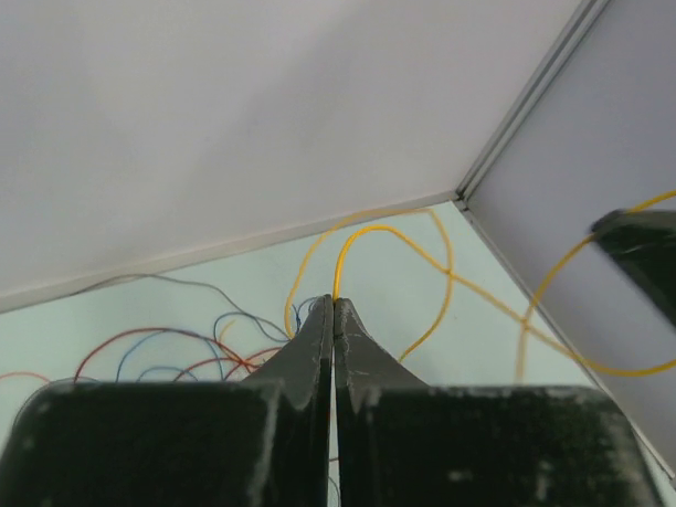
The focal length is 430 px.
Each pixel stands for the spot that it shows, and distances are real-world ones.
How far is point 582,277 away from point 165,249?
74.1 centimetres

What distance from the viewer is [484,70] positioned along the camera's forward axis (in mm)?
691

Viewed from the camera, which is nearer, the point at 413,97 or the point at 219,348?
the point at 219,348

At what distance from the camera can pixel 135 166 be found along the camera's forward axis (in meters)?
0.52

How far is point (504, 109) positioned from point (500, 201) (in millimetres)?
196

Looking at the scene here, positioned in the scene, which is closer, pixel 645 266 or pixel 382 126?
pixel 645 266

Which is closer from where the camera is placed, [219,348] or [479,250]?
[219,348]

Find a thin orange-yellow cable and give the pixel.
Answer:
[390, 230]

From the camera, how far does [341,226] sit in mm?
822

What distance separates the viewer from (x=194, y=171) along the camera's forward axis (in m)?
0.57

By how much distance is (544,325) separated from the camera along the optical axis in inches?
31.41

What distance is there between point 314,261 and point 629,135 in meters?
0.55

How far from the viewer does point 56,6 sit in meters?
0.36

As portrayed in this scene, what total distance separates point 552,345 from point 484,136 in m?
0.42

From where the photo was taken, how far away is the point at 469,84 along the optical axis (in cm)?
70.1

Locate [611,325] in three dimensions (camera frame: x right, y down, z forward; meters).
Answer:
(0.498, 0.131, 0.777)

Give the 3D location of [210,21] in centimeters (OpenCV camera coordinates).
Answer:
(-12.6, -22.9, 42.5)

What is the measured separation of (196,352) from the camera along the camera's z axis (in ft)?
1.97
